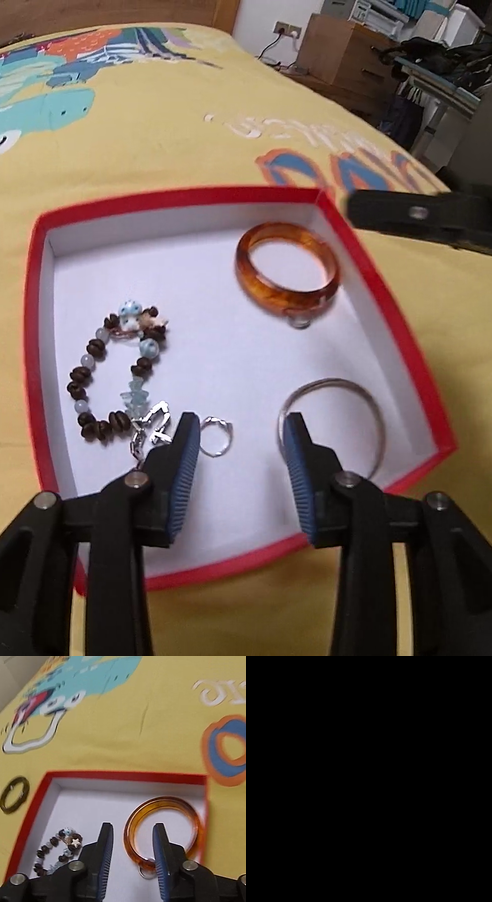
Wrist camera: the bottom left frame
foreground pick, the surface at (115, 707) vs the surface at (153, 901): surface at (153, 901)
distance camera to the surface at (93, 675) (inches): 20.8
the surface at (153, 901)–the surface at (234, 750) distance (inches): 7.5
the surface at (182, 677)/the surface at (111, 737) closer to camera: surface at (111, 737)
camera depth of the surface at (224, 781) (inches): 7.5
